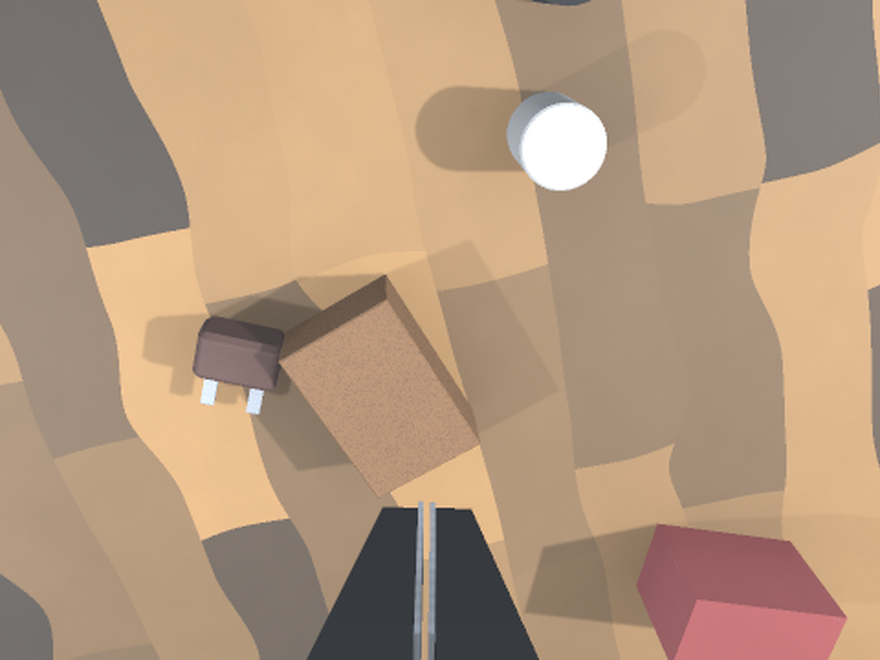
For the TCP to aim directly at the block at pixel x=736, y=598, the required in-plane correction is 5.9 in right and 8.6 in down.
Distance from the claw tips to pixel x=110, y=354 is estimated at 13.4 in.
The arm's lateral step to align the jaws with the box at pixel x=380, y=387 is 0.9 in left.
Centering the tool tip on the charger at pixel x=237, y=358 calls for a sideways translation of 3.5 in left.
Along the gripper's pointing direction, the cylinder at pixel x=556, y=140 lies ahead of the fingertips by 10.2 in.
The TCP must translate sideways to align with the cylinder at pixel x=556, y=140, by 1.9 in right.
